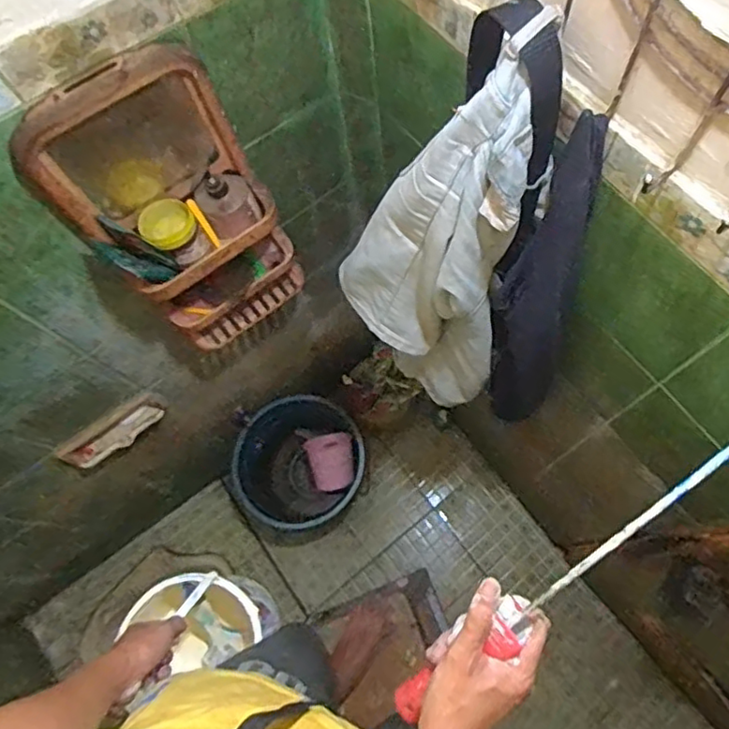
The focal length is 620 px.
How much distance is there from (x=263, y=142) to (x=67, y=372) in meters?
0.544

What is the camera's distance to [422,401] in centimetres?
206.0

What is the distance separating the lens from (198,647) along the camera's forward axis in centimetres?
103.5

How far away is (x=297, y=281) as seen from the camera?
120.6 centimetres

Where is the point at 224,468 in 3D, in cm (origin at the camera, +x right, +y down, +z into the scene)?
(-43.7, 32.2, 204.5)

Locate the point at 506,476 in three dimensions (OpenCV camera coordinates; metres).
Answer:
(0.474, 0.366, 2.071)

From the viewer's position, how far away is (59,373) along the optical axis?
3.758 feet

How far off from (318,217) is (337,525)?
1.222m

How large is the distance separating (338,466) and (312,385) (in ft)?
0.883

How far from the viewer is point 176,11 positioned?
27.77 inches

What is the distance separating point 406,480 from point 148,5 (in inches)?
67.44

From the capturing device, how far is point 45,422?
4.110 feet

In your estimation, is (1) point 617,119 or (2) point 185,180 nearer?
(1) point 617,119

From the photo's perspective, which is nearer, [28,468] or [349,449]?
[28,468]

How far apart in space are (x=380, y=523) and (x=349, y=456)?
416mm

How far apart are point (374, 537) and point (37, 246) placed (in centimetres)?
156.5

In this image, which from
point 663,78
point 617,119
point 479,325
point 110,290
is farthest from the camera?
point 110,290

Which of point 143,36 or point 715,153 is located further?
point 143,36

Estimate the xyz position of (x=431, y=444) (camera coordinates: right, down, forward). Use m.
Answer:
(0.229, 0.264, 2.105)

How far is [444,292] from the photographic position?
751 mm

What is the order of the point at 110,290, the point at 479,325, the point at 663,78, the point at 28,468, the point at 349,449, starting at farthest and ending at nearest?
the point at 349,449 > the point at 28,468 > the point at 110,290 > the point at 479,325 > the point at 663,78

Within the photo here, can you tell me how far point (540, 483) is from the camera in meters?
2.003

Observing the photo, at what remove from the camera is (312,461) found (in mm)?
1892
